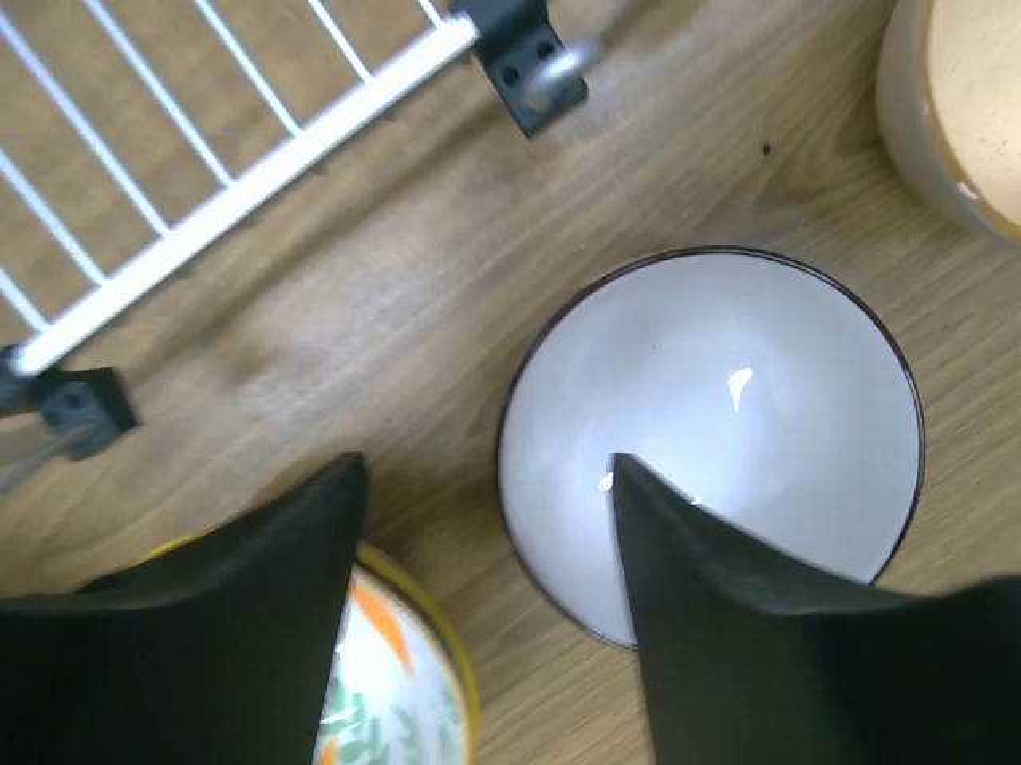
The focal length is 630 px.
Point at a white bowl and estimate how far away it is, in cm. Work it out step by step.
Location: (731, 367)
Endpoints: (500, 488), (911, 378)
Size in the image = √((911 − 500)² + (488 − 378)²) = 425 px
True size ≈ 10.8 cm
Depth = focal length × true size / size in the image = 630 × 10.8 / 425 = 16.0 cm
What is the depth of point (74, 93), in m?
0.207
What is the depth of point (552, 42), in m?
0.149
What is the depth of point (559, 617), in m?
0.241
